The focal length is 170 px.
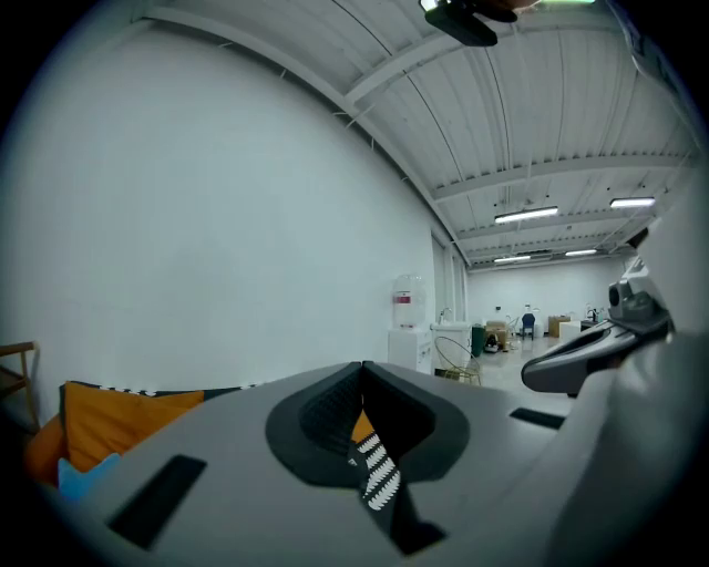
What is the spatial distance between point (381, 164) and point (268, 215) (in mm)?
1487

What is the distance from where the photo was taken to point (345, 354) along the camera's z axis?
3.334 ft

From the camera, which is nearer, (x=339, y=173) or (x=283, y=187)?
(x=283, y=187)

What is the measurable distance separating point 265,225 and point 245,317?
0.43 metres

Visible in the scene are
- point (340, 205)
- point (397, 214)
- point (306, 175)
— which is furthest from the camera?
point (397, 214)

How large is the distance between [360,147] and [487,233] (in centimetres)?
356.7

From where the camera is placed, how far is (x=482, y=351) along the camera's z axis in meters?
3.30

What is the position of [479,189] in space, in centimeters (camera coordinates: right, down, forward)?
(172.9, -131.4, 187.8)

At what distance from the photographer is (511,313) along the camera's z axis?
4.90m

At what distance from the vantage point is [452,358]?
1.94 m

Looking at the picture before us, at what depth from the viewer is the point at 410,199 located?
2.07 m

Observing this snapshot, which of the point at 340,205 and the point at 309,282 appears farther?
the point at 340,205

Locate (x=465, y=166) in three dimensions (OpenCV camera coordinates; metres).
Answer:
(1.453, -1.551, 1.734)

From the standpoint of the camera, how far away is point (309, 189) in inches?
36.09

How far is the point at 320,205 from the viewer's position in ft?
3.19

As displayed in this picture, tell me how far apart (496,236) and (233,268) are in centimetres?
530.5

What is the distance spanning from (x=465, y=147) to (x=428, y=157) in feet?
1.58

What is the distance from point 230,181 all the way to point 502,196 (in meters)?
3.57

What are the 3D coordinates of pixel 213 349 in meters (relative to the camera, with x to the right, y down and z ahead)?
(-0.562, 0.263, 0.509)

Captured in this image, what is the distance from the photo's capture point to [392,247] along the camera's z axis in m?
1.57

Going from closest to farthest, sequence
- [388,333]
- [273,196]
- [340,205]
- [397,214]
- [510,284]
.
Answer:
[273,196] < [340,205] < [388,333] < [397,214] < [510,284]

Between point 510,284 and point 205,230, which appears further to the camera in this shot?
point 510,284

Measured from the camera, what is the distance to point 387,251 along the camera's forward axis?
149.1 cm
